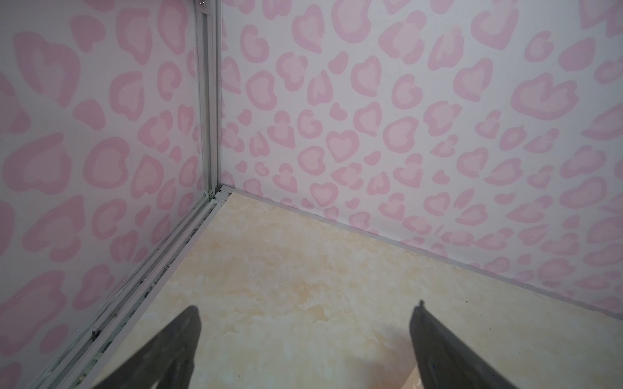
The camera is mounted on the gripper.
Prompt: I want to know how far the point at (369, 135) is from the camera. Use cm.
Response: 47.1cm

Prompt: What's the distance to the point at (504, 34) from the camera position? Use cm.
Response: 35.6cm

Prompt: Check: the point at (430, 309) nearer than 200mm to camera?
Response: no

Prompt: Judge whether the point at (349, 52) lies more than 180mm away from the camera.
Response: yes

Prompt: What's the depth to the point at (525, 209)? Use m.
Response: 0.505m

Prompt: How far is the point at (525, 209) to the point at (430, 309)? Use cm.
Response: 30.4cm

